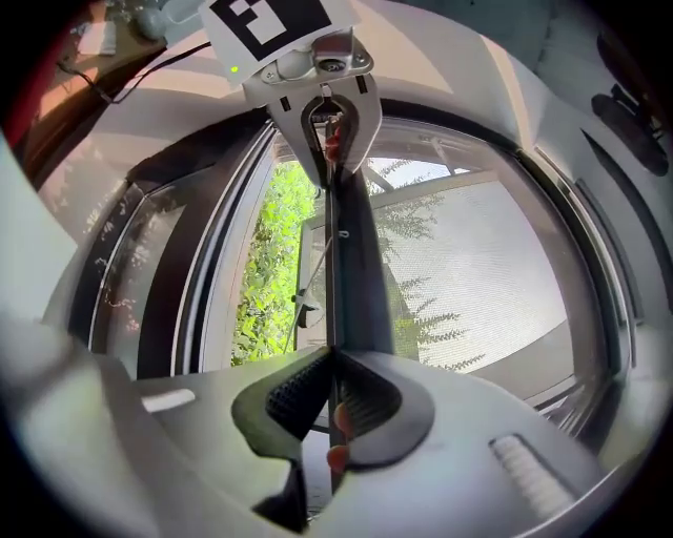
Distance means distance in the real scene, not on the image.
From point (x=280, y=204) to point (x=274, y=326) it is 0.51 m.
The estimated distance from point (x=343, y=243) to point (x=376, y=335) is 0.08 m.
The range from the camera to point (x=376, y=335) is 0.11 m.
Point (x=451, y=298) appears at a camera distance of 0.34 m.
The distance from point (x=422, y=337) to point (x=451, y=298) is 0.12 m.
